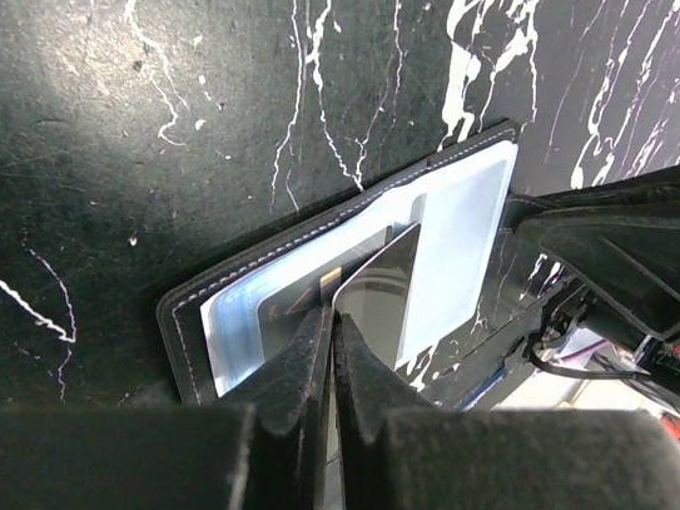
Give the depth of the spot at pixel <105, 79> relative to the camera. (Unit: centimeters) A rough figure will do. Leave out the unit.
9

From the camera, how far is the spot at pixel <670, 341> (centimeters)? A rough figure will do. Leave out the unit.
21

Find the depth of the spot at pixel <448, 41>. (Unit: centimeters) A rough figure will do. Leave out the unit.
15

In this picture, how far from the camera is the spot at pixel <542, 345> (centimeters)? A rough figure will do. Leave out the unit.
42

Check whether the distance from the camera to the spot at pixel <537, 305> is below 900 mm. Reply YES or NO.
YES

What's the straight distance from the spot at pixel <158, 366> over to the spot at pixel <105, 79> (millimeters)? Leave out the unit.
76

